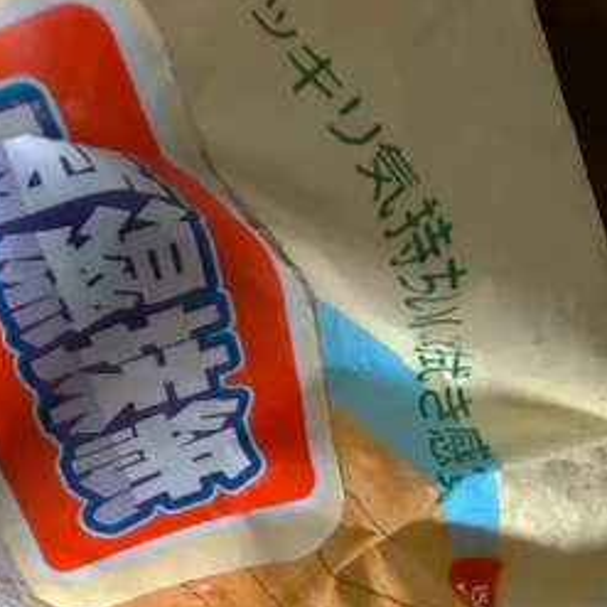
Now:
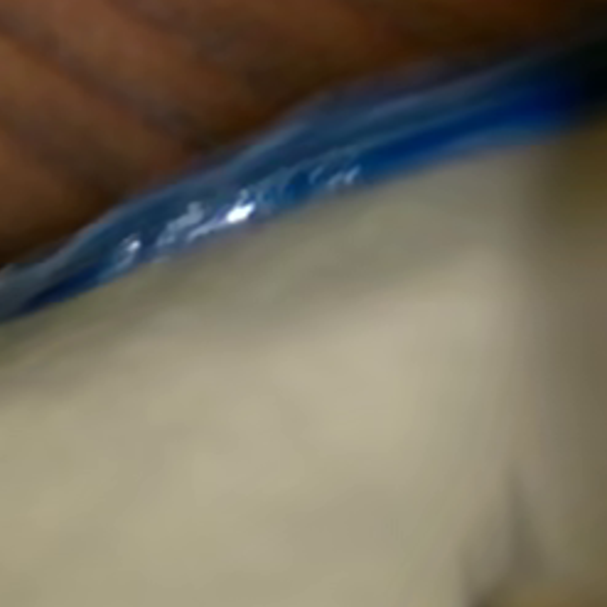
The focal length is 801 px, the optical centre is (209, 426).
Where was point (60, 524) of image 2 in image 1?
out of view
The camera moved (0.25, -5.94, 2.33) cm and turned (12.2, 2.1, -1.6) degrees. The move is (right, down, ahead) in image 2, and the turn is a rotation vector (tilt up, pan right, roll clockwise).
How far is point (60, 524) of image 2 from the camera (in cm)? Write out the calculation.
Match in image 1: out of view, so can't triangulate
Depth ≈ 10.8 cm
